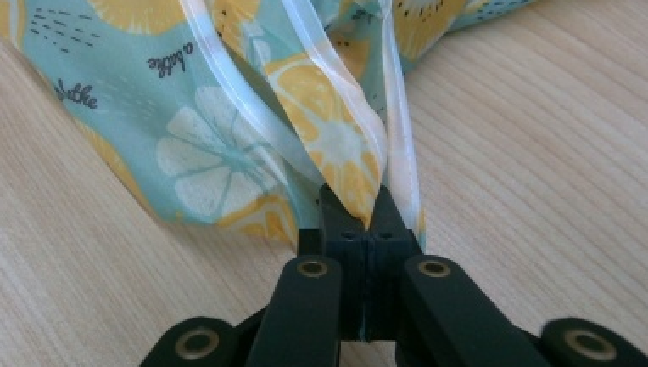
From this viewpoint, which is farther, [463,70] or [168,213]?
[463,70]

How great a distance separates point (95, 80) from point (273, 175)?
0.059m

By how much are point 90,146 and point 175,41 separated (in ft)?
0.138

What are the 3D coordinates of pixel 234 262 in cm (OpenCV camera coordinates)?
(-2.7, 2.4, 11.2)

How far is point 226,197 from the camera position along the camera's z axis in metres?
0.093

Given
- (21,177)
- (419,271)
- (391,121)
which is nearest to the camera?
(419,271)

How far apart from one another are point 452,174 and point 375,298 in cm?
6.1

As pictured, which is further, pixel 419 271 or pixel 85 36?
pixel 85 36

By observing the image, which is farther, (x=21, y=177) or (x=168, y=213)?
(x=21, y=177)

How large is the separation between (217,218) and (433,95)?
8.4 centimetres

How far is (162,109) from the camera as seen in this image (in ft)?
0.320

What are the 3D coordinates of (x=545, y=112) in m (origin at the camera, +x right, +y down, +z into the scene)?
(0.077, -0.024, 0.128)

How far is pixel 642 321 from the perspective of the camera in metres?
0.109

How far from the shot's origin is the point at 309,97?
89 mm

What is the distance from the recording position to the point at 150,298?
10.9 centimetres

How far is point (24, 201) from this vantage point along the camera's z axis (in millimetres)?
117

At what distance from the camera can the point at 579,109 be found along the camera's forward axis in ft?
0.422

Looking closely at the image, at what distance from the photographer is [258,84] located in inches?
3.93

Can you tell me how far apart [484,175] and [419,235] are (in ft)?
0.138

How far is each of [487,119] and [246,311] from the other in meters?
0.101

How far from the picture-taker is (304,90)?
0.089 m

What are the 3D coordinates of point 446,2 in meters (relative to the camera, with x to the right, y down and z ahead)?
(0.034, -0.049, 0.101)

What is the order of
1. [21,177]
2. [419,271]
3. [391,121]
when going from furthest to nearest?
1. [21,177]
2. [391,121]
3. [419,271]
